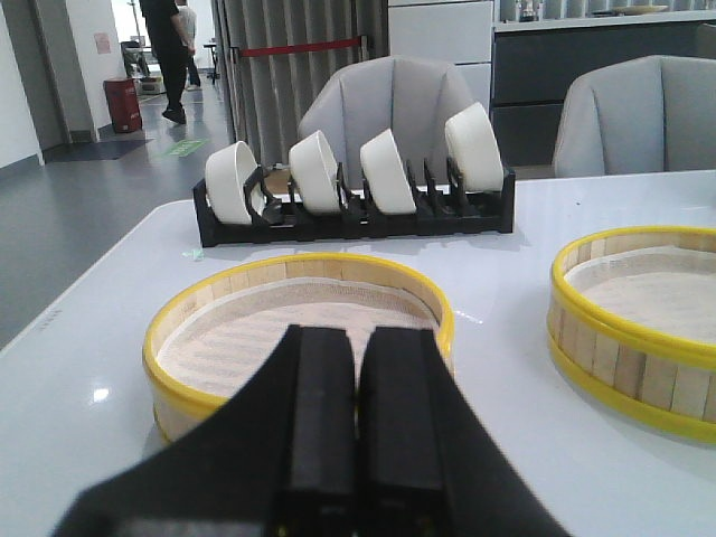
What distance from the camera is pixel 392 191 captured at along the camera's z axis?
26.96 inches

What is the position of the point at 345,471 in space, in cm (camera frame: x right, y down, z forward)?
(-0.2, 3.1, 7.5)

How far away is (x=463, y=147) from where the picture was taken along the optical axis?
67.8 centimetres

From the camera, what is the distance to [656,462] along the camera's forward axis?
1.109 ft

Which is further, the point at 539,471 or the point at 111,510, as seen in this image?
the point at 539,471

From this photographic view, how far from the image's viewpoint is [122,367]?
1.544 feet

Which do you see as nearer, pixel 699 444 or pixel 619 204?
pixel 699 444

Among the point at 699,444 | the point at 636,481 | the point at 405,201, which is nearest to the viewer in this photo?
the point at 636,481

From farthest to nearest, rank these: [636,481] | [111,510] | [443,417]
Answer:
[636,481]
[443,417]
[111,510]

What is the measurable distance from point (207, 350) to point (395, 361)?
363mm

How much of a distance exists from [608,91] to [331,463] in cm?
112.5

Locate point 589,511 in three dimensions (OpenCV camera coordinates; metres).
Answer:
(0.128, 0.149, 0.307)

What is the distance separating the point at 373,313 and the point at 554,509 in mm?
206

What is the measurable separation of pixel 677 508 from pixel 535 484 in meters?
0.075

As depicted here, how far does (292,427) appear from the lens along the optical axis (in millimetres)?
82

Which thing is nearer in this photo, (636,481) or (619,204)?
(636,481)

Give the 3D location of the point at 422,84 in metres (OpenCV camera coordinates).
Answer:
(0.173, -0.434, 1.499)

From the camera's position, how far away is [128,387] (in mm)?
443

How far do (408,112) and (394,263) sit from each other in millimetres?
1119

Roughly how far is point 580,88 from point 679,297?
0.698 metres

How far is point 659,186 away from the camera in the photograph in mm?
839

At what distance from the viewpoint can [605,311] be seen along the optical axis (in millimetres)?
374

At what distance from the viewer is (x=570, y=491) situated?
32.1 centimetres
